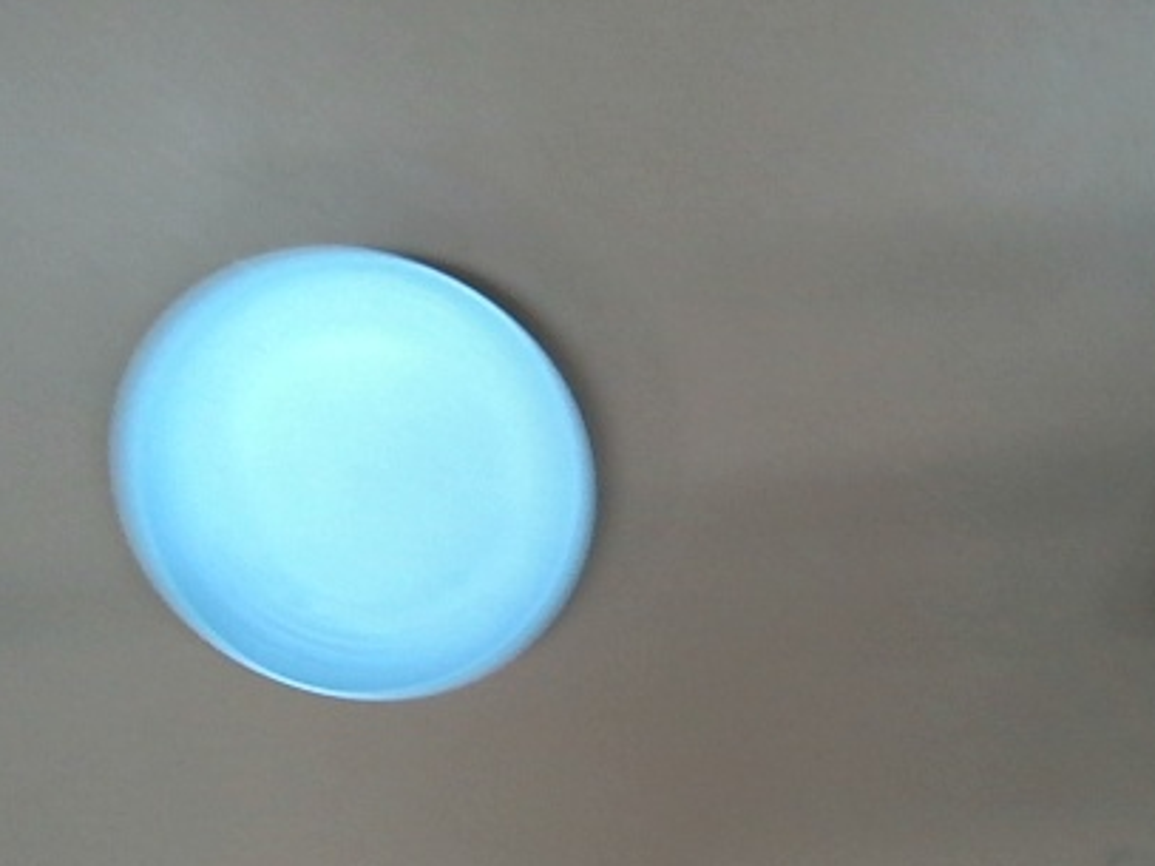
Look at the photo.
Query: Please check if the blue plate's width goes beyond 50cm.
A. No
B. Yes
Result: A
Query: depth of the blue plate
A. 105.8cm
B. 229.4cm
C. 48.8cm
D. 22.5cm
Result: C
